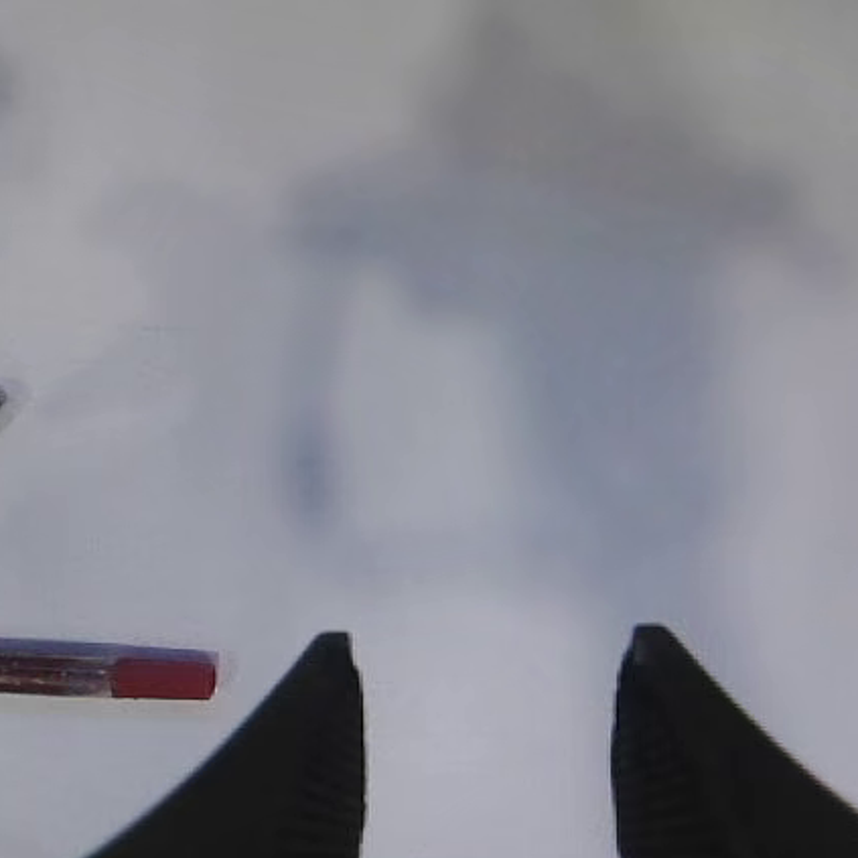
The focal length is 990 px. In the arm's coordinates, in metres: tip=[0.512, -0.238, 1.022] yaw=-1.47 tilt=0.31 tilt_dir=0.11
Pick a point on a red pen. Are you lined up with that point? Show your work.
Red pen: pixel (27, 666)
Going straight down, the gripper lands at: (474, 447)
Offset right in the picture ≈ -0.152 m
Offset up in the picture ≈ -0.073 m
Picture right, in the arm's axes = (cos(yaw), sin(yaw)) = (cos(-1.47), sin(-1.47)) = (0.101, -0.995)
Picture up, in the arm's axes = (-sin(yaw), cos(yaw)) = (0.995, 0.101)
Move = offset right · picture right + offset up · picture up = -0.152 · (0.101, -0.995) + (-0.073) · (0.995, 0.101) = (-0.088, 0.144) m
Goal = tip + move = (0.512, -0.238) + (-0.088, 0.144) = (0.424, -0.094) m
Distance to move = √((-0.088)² + 0.144²) = 0.169 m
Lined up (within 0.02 m)? 0.169 ≥ 0.02, so no
